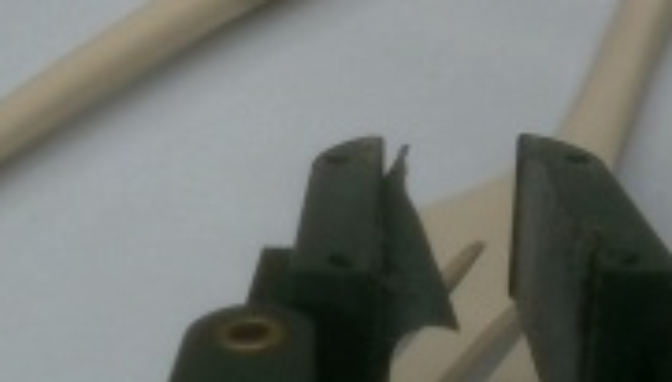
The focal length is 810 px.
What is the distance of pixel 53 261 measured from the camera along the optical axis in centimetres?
20.4

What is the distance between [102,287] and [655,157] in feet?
0.432

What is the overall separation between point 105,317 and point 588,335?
14.3 cm

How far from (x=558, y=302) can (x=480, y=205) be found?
0.286ft

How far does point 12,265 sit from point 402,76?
0.109 metres

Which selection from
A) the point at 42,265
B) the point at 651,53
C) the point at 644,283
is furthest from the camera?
the point at 42,265

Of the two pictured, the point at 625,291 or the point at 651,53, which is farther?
the point at 651,53

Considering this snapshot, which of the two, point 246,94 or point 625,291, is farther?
point 246,94

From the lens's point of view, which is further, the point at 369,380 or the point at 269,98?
the point at 269,98

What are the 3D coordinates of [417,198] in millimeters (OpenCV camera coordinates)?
(19, 2, 189)

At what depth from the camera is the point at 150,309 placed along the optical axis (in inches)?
7.59

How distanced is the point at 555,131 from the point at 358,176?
0.103 m

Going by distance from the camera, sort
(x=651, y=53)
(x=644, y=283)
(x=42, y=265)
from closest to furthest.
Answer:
(x=644, y=283) < (x=651, y=53) < (x=42, y=265)

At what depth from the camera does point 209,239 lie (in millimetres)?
198

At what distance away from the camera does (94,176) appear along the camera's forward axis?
0.699 ft

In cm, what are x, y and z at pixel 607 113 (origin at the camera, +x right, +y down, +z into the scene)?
(6.1, -1.7, 17.6)

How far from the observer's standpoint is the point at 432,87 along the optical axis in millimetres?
201

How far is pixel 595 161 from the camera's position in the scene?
96 millimetres

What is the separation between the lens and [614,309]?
0.072m

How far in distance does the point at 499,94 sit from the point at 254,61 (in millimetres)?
67

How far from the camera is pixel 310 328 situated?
0.239 feet

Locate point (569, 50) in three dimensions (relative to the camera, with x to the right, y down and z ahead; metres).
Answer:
(0.058, -0.035, 0.196)

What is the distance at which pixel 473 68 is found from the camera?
0.201 m
